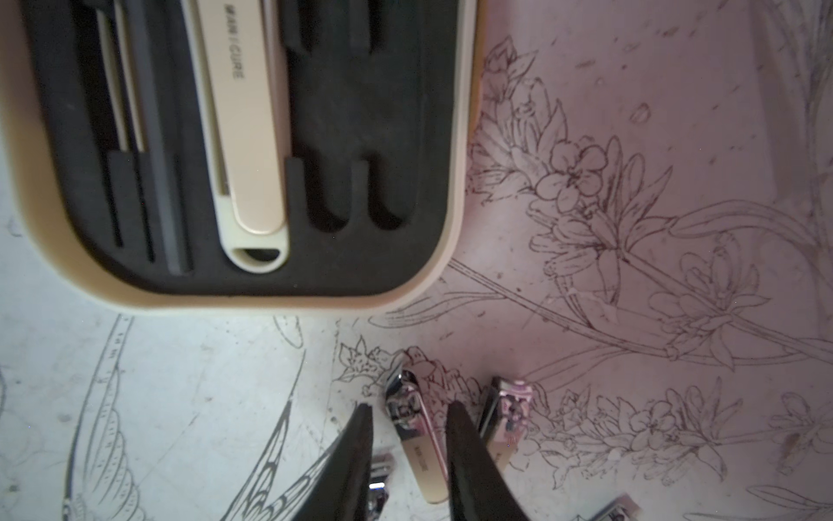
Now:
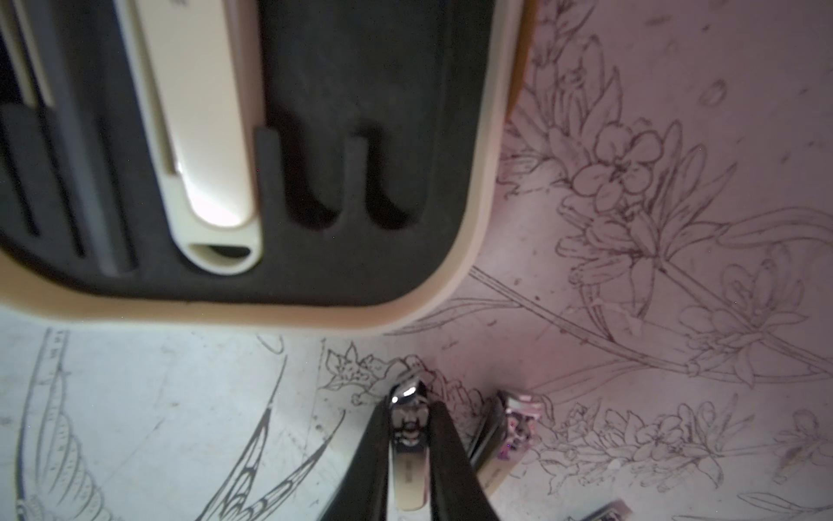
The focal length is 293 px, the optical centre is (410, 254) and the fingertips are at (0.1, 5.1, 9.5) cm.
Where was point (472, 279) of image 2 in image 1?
[460, 275]
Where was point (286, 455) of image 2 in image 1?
[305, 449]
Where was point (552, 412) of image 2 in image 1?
[546, 400]
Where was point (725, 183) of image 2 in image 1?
[665, 183]
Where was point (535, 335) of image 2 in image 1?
[521, 324]
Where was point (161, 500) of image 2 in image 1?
[190, 498]
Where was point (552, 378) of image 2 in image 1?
[542, 365]
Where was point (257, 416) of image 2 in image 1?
[279, 409]
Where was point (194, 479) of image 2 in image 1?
[221, 476]
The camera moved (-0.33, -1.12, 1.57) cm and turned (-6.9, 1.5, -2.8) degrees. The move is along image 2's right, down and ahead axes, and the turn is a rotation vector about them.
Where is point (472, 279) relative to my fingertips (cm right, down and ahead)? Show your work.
In image 1: (460, 275)
Lens distortion: small
With the camera's turn undone = (460, 275) rotated by (6.9, -1.5, 2.8) degrees = (452, 242)
Shift in y = 242 - 279 = -37 px
Pixels from centre = 242 - 254 = -12 px
Depth = (focal length · move down - pixels from centre · move ahead) / shift = (293 · (-1.12) - (-12) · 1.57) / (-37) = (-328.16 - (-18.84)) / (-37) = -309.32 / (-37) = 8.4 cm
Right of the camera = (x - centre x) · depth / focal length = (472 - 410) · 8.4 / 293 = 1.8 cm
Down from the camera = (y - centre y) · depth / focal length = (279 - 254) · 8.4 / 293 = 0.7 cm
From the fingertips = (right, down, depth) - fingertips = (1.8, 0.7, 8.4) - (0.1, 5.1, 9.5) = (1.7, -4.4, -1.1) cm
Between the fingers? no
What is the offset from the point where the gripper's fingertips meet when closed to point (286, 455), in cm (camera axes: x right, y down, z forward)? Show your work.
In image 1: (305, 449)
Lens distortion: small
With the camera's turn undone = (305, 449) rotated by (6.9, -1.5, 2.8) degrees = (296, 398)
Shift in y = 398 - 455 = -57 px
Pixels from centre = 398 - 254 = 144 px
Depth = (focal length · move down - pixels from centre · move ahead) / shift = (293 · (-1.12) - 144 · 1.57) / (-57) = (-328.16 - 226.08) / (-57) = -554.24 / (-57) = 9.7 cm
Right of the camera ≈ -4.1 cm
Down from the camera ≈ 6.2 cm
From the fingertips = (right, down, depth) - fingertips = (-4.1, 6.2, 9.7) - (0.1, 5.1, 9.5) = (-4.2, 1.1, 0.2) cm
Between the fingers? maybe
